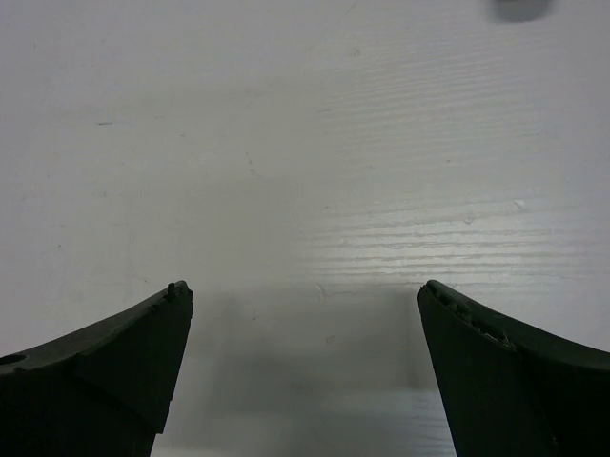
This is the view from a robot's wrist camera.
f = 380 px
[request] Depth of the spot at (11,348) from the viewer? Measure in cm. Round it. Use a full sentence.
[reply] The z-distance from the camera to the spot at (11,348) is 21 centimetres.
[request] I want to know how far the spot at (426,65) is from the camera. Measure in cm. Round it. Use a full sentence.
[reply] From the lens, the spot at (426,65) is about 19 centimetres away.
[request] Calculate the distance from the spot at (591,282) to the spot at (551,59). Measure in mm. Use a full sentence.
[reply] A string stretched from the spot at (591,282) to the spot at (551,59) would measure 106 millimetres.
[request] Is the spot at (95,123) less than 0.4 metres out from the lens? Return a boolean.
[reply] True
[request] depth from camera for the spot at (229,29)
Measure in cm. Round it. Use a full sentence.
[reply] In camera coordinates, the spot at (229,29) has a depth of 21 centimetres.
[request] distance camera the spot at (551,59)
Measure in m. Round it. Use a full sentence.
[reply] In camera coordinates, the spot at (551,59) has a depth of 0.18 metres.
